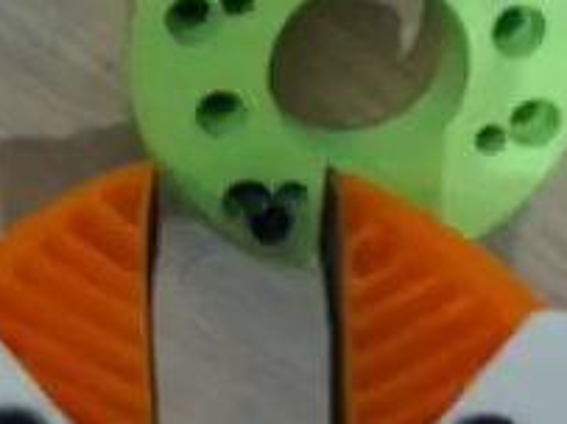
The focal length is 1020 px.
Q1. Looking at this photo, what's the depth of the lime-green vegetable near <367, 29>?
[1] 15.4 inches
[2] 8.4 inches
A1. 2

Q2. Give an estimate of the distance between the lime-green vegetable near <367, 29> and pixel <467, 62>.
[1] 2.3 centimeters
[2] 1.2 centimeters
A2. 1

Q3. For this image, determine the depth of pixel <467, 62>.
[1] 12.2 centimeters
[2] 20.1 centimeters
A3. 2

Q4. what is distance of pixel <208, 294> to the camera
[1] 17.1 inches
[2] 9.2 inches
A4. 2

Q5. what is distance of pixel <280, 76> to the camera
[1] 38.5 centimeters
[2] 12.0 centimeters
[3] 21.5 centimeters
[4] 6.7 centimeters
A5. 3

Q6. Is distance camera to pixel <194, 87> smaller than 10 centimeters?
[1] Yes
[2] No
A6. 2

